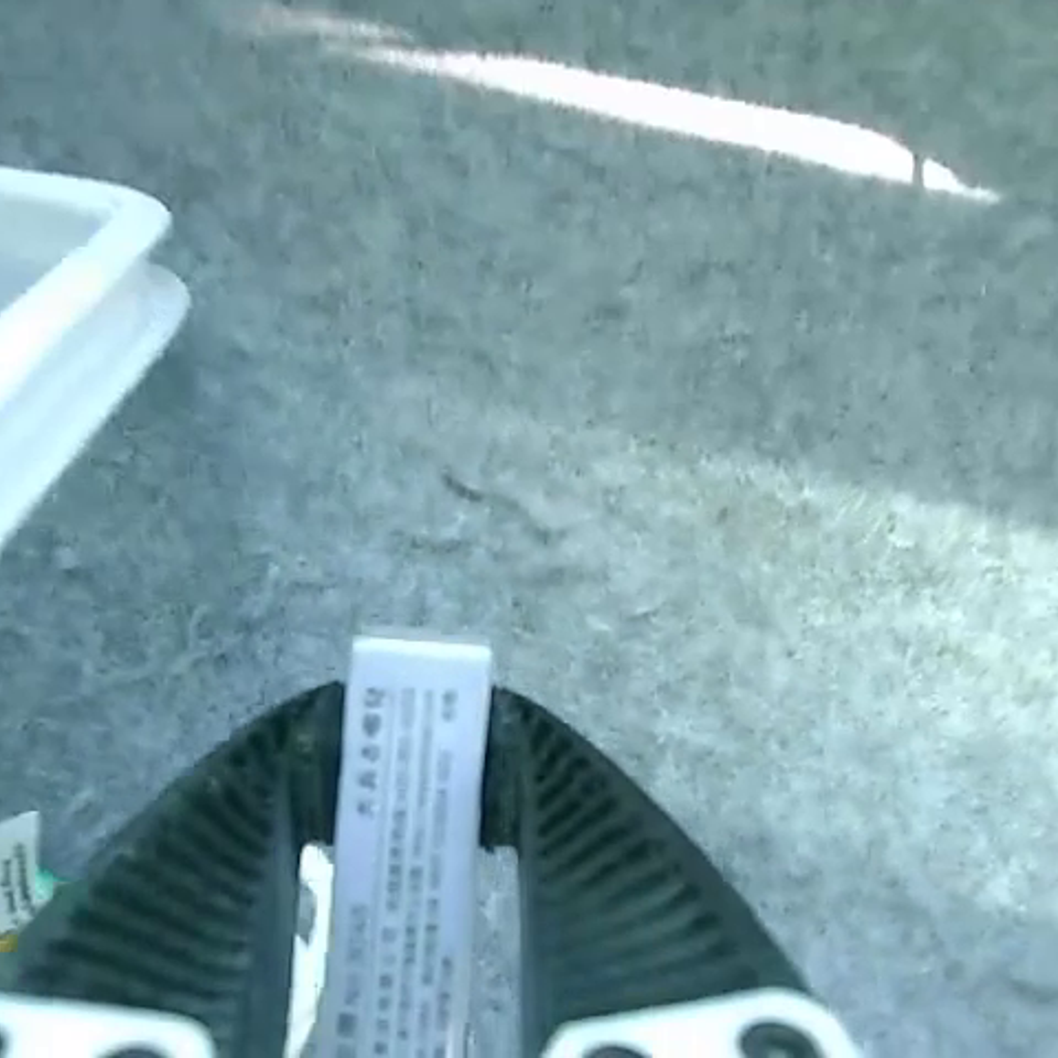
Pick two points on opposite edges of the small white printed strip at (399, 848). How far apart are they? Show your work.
Real span ≈ 1.6 cm
Edge pixels: (337, 844), (475, 854)
Apparent span = √((475 − 337)² + (854 − 844)²) = 138 px
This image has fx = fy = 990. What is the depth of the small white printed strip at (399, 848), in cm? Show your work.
Distance from the camera = focal length × real span ÷ apparent span = 990 × 1.6 ÷ 138 = 11.5 cm
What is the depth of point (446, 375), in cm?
22.3
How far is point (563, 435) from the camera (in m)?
0.221
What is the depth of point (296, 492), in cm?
22.3
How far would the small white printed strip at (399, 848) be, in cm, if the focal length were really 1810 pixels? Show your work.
Distance from the camera = focal length × real span ÷ apparent span = 1810 × 1.6 ÷ 138 = 21.0 cm
